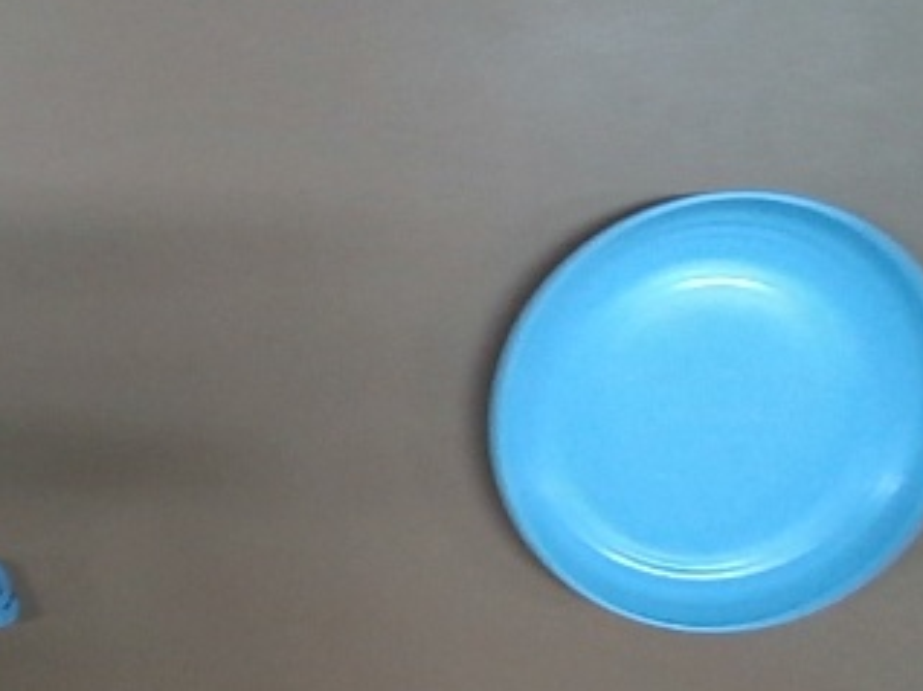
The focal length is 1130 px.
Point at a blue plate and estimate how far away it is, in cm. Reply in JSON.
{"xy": [735, 384], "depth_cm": 50.0}
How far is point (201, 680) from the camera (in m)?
0.563
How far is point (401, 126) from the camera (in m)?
0.486
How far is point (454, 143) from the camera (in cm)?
48.6
